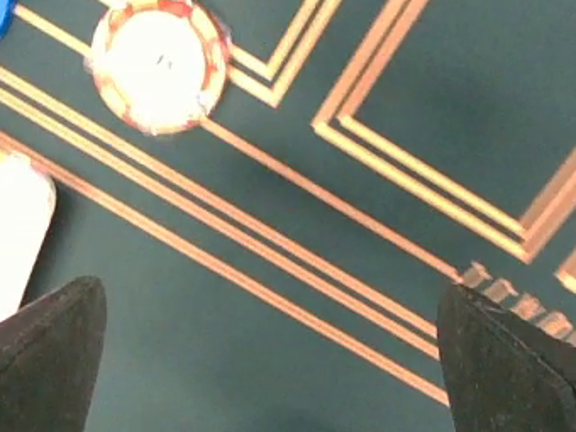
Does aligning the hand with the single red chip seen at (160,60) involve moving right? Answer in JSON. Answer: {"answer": false}
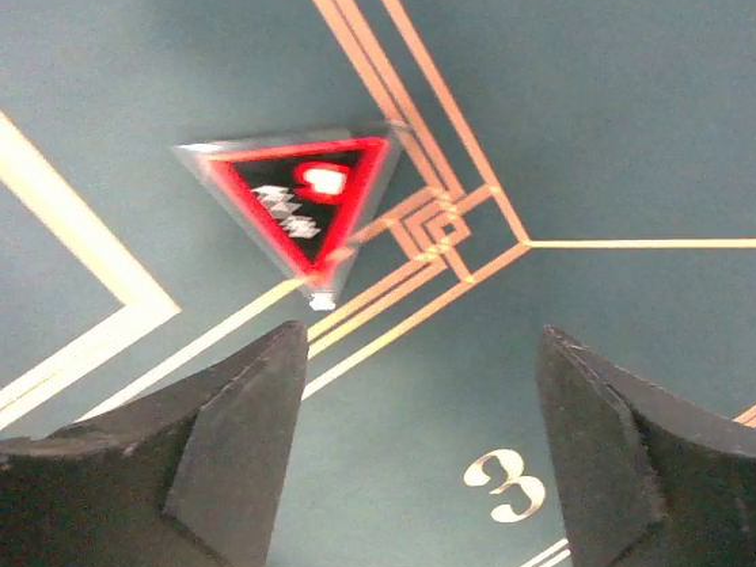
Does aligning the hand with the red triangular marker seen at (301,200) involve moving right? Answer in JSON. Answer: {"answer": false}
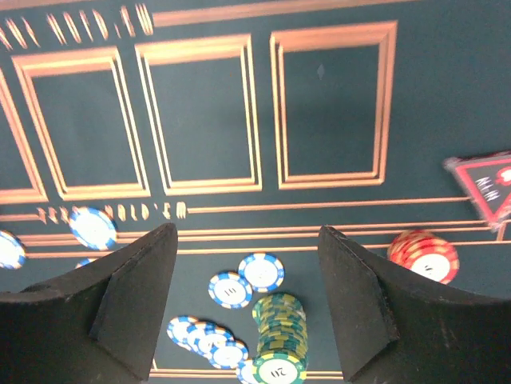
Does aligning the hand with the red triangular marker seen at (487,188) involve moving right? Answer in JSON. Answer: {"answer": true}
